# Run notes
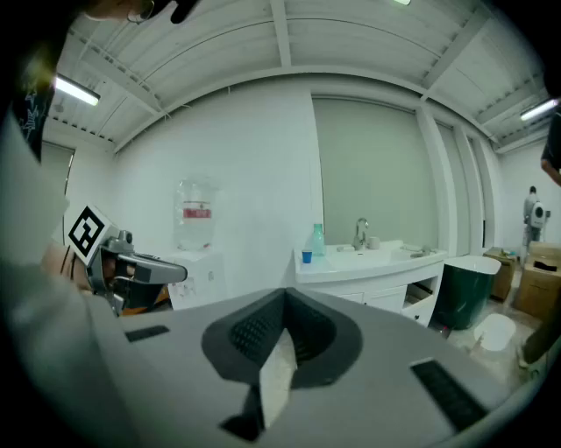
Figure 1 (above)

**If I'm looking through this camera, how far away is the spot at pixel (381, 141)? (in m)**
1.168

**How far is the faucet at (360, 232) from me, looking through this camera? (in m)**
0.972

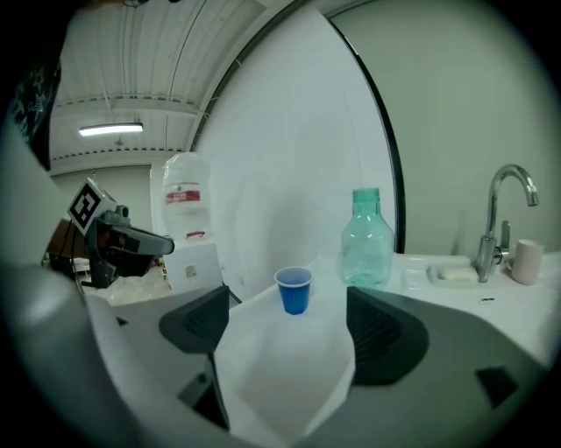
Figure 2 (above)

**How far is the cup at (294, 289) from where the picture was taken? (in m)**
0.210

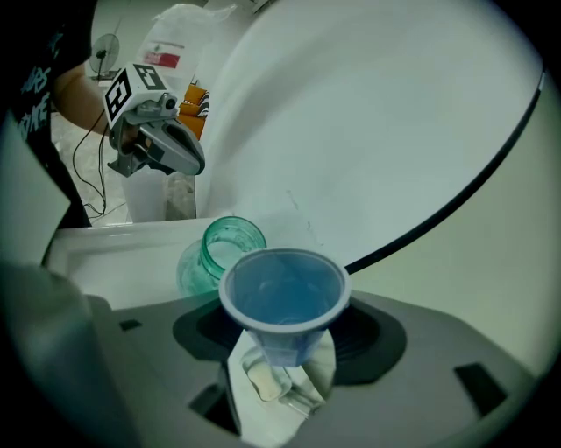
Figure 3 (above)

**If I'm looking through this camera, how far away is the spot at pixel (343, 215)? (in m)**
0.158

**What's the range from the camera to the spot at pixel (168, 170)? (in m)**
0.172

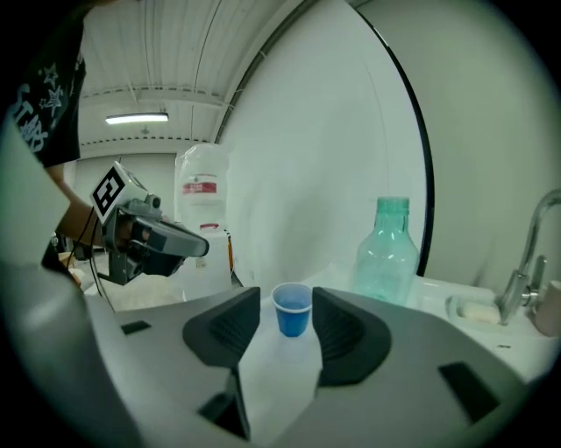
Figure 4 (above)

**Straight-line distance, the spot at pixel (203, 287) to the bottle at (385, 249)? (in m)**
0.822

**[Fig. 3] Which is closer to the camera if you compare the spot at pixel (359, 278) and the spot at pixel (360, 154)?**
spot at pixel (360, 154)

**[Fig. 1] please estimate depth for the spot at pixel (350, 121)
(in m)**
1.203

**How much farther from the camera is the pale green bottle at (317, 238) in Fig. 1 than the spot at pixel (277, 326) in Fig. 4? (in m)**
0.723

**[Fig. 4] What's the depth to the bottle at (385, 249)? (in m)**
0.205

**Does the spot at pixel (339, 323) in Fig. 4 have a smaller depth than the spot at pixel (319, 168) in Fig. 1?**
yes

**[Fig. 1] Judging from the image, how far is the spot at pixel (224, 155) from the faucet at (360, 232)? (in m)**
1.434

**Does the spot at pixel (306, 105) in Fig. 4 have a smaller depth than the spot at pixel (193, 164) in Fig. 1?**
yes

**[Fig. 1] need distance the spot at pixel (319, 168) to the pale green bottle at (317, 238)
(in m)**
0.606

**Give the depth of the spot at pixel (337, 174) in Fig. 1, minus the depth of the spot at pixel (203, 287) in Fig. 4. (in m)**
0.580

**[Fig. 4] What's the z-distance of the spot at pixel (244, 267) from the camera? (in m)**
1.260

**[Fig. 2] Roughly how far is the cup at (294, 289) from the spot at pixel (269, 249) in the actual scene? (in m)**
0.549

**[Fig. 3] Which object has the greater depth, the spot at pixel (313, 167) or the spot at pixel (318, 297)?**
spot at pixel (313, 167)

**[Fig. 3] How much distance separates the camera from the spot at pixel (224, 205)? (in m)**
0.486

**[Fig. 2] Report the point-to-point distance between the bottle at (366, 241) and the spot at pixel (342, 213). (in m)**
0.187

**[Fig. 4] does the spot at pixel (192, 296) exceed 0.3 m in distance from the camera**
yes

